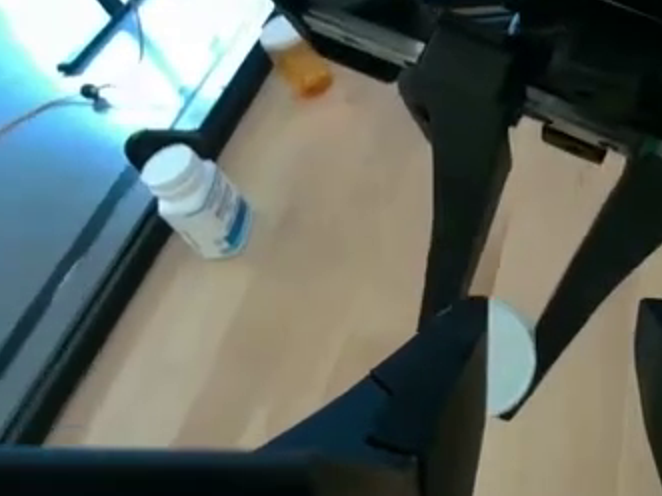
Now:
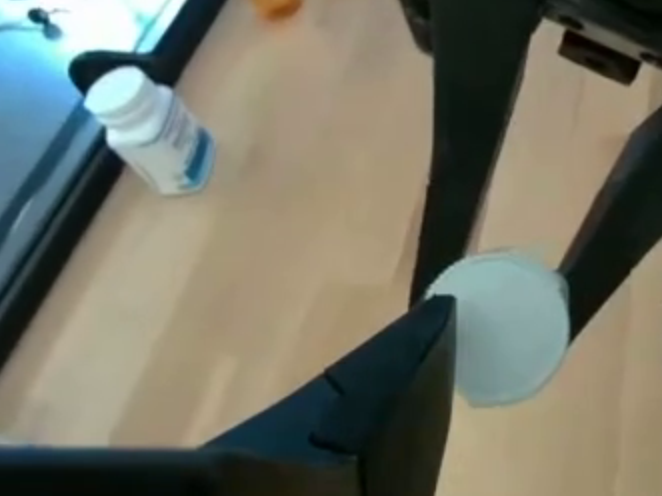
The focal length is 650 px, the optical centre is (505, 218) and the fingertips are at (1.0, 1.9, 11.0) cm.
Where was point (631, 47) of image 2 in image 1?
[592, 137]
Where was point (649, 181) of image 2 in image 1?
[599, 243]
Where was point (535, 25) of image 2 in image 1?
[512, 124]
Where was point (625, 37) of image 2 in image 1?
[586, 129]
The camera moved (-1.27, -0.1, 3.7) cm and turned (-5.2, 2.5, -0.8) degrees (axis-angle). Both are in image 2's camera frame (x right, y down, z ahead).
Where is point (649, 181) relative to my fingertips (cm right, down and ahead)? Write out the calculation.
Match in image 1: (599, 243)
Lens distortion: small
Corrected for the turn = (599, 243) rotated by (5.2, -2.5, 0.8) degrees = (570, 185)
Disparity in x = 570 - 649 = -79 px
Pixels from centre = 570 - 505 = 65 px
Depth = (focal length · move right - pixels from centre · move ahead) / disparity = (650 · (-1.27) - 65 · 3.7) / (-79) = (-825.5 - 240.5) / (-79) = -1066 / (-79) = 13.5 cm
Right of the camera = (x - centre x) · depth / focal length = (649 - 505) · 13.5 / 650 = 3.0 cm
Down from the camera = (y - centre y) · depth / focal length = (181 - 218) · 13.5 / 650 = -0.8 cm
Offset = (right, down, depth) - fingertips = (3.0, -0.8, 13.5) - (1.0, 1.9, 11.0) = (2.0, -2.7, 2.5) cm
If I closed now, would that point be between the fingertips? no
